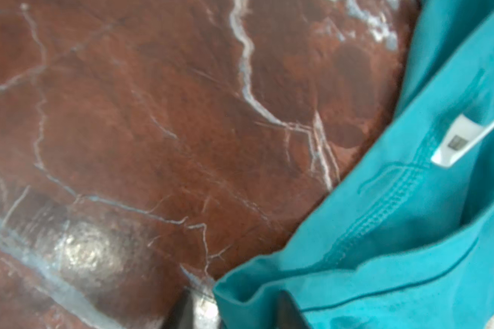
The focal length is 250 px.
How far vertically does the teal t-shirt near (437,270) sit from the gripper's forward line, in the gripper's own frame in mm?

up 5 mm

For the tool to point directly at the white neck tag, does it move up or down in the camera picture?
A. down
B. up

B.

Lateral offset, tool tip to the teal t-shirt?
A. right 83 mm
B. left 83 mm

A.

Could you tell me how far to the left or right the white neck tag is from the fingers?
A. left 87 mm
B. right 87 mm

B.

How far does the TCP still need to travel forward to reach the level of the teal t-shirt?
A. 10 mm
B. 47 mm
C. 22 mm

A.

